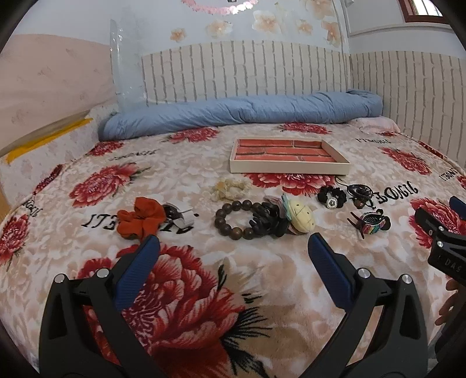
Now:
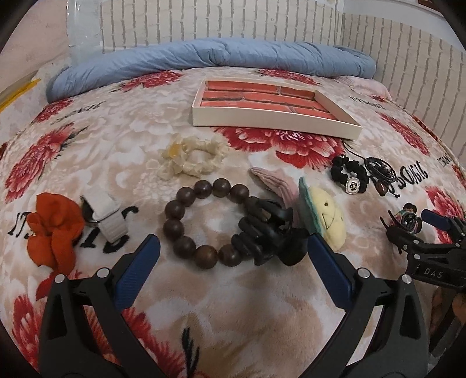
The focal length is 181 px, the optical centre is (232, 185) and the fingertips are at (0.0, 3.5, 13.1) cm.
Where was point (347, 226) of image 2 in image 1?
[321, 224]
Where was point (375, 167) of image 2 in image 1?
[356, 191]
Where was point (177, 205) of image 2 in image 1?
[222, 211]
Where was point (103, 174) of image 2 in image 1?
[173, 197]
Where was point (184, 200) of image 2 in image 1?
[226, 209]
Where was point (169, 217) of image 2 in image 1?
[218, 216]
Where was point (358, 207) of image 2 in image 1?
[334, 215]
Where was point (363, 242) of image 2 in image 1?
[332, 232]
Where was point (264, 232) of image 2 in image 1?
[266, 221]
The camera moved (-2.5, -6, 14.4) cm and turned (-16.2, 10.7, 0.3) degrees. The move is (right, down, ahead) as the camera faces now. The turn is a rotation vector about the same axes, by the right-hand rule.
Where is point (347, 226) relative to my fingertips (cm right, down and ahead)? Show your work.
In image 1: (321, 224)
Lens distortion: too large to triangulate
Depth ≈ 16.0 cm
Right of the camera ≈ 12.1 cm
Down from the camera ≈ 4.4 cm
From the fingertips = (right, down, depth) - fingertips = (12.1, 4.4, 16.0) - (0.0, 3.5, 13.1) = (12.1, 0.9, 2.9) cm
Between the fingers? no
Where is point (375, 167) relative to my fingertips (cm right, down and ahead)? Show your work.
In image 1: (356, 191)
Lens distortion: too large to triangulate
Depth ≈ 22.8 cm
Right of the camera ≈ 23.7 cm
Down from the camera ≈ -2.9 cm
From the fingertips = (right, down, depth) - fingertips = (23.7, -2.9, 22.8) - (0.0, 3.5, 13.1) = (23.7, -6.4, 9.7) cm
Between the fingers? no
